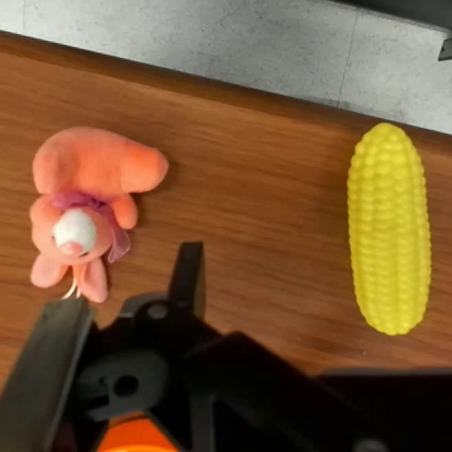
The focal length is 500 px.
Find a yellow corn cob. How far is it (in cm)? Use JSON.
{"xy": [389, 232], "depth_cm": 20.0}
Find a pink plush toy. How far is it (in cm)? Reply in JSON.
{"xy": [87, 162], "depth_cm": 21.2}
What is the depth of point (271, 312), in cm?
25.2
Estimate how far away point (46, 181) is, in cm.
20.2
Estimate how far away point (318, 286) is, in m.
0.248
